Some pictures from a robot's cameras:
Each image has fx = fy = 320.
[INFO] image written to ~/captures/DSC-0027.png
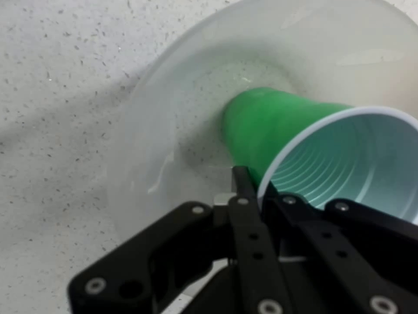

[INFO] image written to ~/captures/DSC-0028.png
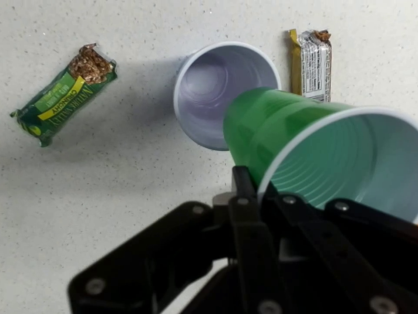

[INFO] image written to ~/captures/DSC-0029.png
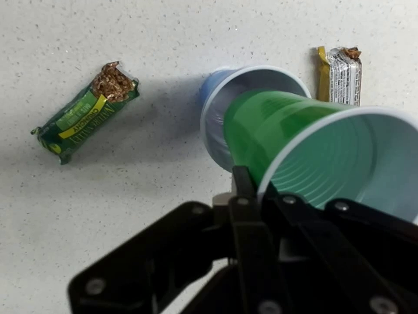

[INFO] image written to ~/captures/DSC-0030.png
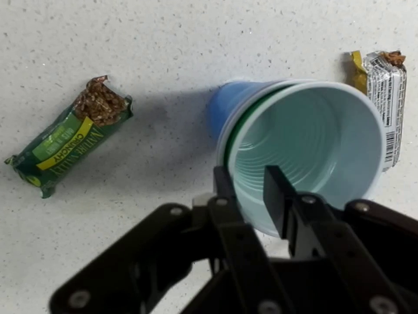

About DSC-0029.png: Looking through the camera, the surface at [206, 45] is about 34.6 centimetres away.
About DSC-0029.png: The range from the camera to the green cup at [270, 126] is 16.0 centimetres.
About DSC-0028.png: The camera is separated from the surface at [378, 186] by 18.4 centimetres.
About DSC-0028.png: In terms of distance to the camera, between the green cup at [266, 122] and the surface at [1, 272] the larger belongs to the surface at [1, 272].
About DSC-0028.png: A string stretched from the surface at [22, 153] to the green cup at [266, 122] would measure 32.6 centimetres.
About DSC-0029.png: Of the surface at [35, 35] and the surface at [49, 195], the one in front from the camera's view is the surface at [35, 35].
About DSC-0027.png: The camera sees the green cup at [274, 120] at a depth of 16.4 centimetres.
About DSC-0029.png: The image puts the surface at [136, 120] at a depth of 36.4 centimetres.
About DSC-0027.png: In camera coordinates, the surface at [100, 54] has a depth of 21.3 centimetres.
